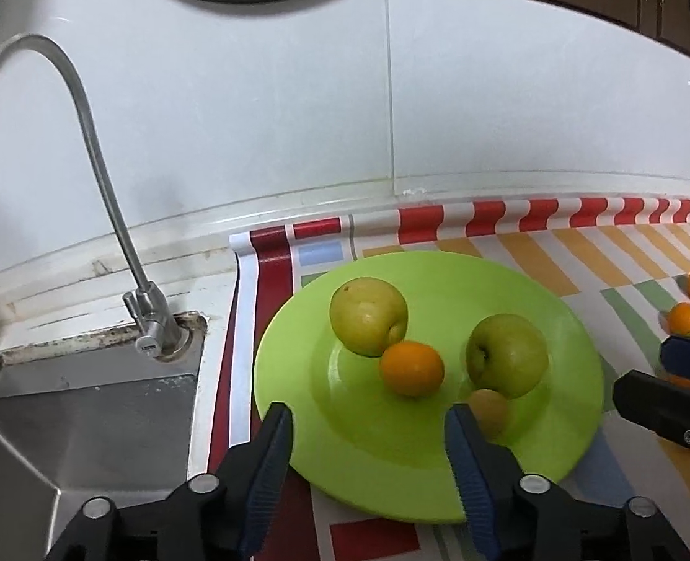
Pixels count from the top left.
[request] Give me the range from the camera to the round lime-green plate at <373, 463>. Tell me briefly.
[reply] I'd say 6.9 in.
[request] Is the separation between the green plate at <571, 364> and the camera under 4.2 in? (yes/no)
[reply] No.
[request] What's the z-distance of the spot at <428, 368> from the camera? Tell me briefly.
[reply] Maybe 7.8 in.
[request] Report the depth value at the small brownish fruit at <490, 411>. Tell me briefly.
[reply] Its depth is about 6.8 in.
